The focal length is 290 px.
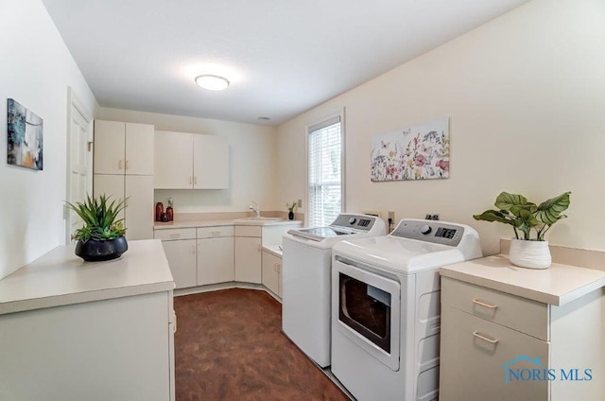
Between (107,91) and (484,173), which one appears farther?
(107,91)

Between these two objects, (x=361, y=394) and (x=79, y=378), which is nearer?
(x=79, y=378)

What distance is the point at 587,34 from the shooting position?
1445mm

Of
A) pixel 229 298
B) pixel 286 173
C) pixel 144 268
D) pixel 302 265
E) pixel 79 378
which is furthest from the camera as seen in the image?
pixel 286 173

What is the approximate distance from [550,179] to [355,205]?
5.26 ft

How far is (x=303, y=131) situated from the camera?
3.92 m

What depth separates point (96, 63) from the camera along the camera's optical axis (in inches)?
95.7

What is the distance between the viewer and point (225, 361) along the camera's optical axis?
7.41ft

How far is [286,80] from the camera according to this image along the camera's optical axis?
9.18 feet

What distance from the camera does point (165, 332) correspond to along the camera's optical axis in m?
1.18

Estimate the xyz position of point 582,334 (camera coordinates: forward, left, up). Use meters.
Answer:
(1.30, -1.25, -0.59)

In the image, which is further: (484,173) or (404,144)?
(404,144)

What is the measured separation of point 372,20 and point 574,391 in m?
2.15

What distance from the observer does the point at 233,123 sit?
4441 millimetres

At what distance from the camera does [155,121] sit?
13.0ft

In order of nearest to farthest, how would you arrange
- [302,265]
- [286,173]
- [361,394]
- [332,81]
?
[361,394] < [302,265] < [332,81] < [286,173]

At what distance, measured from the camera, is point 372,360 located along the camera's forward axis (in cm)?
170

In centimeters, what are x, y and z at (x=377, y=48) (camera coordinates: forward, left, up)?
(217, -56, 112)

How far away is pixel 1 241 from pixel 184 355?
1570 millimetres

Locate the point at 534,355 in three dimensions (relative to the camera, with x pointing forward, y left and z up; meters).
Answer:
(1.19, -0.94, -0.63)

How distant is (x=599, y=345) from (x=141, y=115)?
467 cm

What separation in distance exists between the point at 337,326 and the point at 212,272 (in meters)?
2.31

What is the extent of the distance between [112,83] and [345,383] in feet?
10.8
